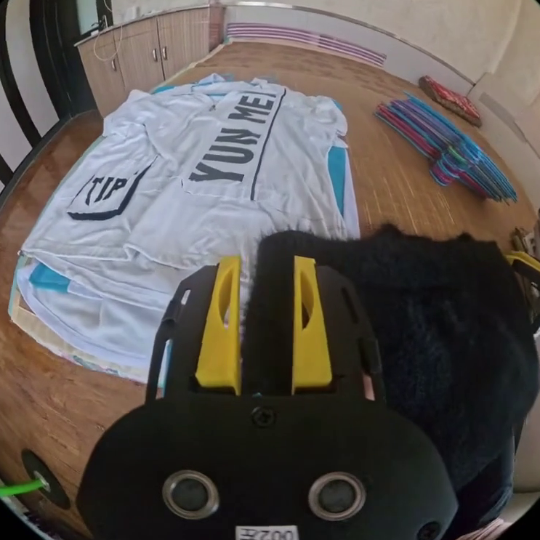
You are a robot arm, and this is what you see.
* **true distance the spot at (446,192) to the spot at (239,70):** 84 cm
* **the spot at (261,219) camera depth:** 26 cm
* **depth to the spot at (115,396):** 18 cm
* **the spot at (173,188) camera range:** 24 cm
